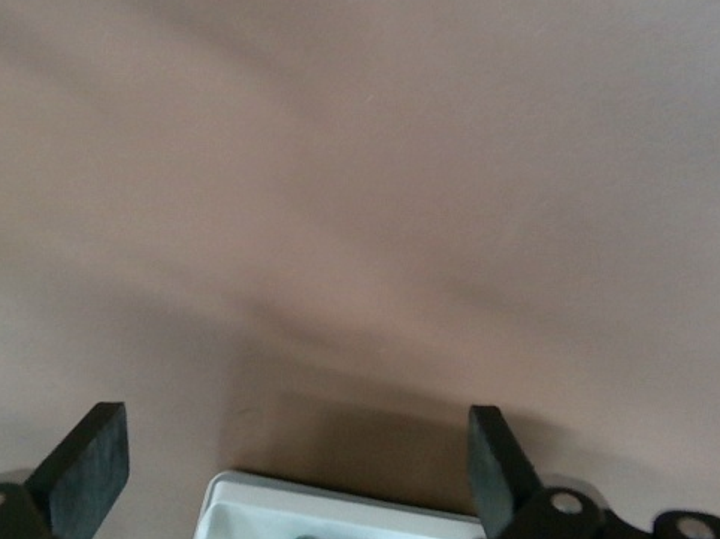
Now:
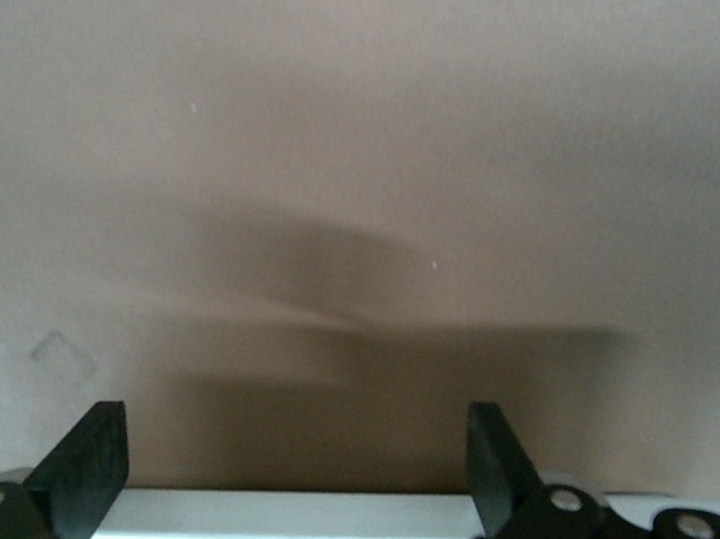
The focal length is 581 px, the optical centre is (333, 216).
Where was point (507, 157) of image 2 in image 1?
[525, 402]
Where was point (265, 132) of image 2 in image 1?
[414, 368]
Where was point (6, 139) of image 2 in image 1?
[278, 338]
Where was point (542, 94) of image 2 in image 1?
[552, 387]
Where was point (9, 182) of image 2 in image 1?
[269, 353]
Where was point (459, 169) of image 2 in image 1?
[501, 401]
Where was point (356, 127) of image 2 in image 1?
[459, 377]
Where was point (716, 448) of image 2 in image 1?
hidden
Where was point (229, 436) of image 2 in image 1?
[331, 465]
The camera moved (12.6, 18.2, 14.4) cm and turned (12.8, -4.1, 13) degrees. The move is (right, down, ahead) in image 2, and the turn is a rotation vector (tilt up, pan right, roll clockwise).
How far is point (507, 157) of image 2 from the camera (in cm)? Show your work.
Same point in image 1: (525, 402)
Lens distortion: small
With the camera's turn undone = (525, 402) rotated by (-12.8, 4.1, -13) degrees = (652, 504)
Disparity in y = 504 - 157 = 347 px
Pixels from centre = 504 - 216 = 288 px
Depth = (focal length * move down - pixels from centre * move ahead) / disparity = (581 * 18.2 - 288 * 14.4) / 347 = (10574.2 - 4147.2) / 347 = 6427 / 347 = 18.5 cm
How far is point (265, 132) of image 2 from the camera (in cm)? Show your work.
Same point in image 1: (414, 368)
Lens distortion: small
With the camera's turn undone = (414, 368) rotated by (-12.8, 4.1, -13) degrees = (517, 490)
Disparity in y = 490 - 132 = 358 px
Pixels from centre = 490 - 216 = 274 px
Depth = (focal length * move down - pixels from centre * move ahead) / disparity = (581 * 18.2 - 274 * 14.4) / 358 = (10574.2 - 3945.6) / 358 = 6628.6 / 358 = 18.5 cm
